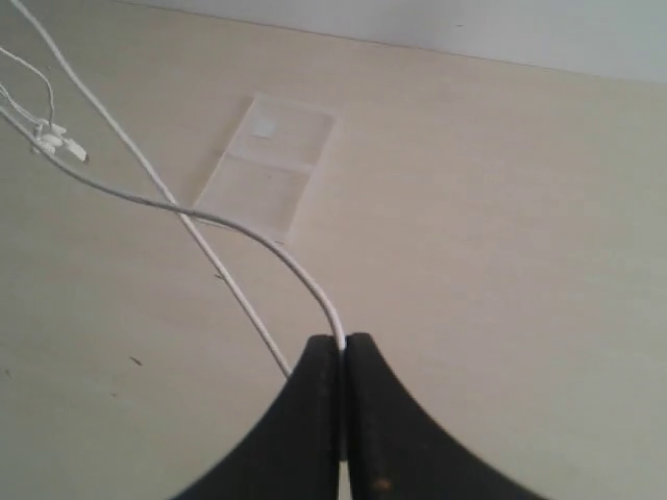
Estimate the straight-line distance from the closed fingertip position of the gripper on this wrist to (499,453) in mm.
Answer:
357

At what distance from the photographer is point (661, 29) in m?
0.554

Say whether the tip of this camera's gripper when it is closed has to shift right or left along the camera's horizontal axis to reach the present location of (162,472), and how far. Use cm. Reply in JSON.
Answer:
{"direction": "left", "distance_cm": 14.0}

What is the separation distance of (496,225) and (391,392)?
1.562 feet

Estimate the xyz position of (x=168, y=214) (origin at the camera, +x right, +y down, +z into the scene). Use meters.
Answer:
(-0.180, -0.017, 0.568)

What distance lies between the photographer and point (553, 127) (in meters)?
0.607

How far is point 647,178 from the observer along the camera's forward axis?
55.8cm

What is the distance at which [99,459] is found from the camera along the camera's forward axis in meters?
0.431

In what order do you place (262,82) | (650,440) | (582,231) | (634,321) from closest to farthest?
(650,440), (634,321), (582,231), (262,82)

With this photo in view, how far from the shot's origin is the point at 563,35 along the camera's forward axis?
0.600 m

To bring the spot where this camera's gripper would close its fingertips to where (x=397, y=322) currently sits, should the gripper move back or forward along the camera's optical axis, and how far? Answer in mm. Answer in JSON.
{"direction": "forward", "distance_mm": 363}

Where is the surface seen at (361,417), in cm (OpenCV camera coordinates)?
(0.5, 3.0, 8.3)

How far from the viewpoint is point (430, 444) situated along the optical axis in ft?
0.241

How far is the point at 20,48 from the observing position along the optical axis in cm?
74.0

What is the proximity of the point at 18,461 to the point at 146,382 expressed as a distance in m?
0.116

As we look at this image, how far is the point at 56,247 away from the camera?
55.1 cm

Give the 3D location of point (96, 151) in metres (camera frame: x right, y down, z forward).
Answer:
(-0.284, -0.094, 0.624)

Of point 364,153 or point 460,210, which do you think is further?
point 364,153

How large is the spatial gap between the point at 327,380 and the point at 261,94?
611 mm

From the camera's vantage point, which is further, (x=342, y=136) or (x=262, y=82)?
(x=262, y=82)

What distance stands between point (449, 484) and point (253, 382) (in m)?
0.420

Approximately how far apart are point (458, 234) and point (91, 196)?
1.343 ft

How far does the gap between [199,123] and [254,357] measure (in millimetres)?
316

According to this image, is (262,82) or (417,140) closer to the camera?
(417,140)

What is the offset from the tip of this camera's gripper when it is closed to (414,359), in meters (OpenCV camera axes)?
(0.072, 0.083, 0.342)

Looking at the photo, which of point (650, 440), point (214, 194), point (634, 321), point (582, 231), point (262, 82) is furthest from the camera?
point (262, 82)

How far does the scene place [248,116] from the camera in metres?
0.643
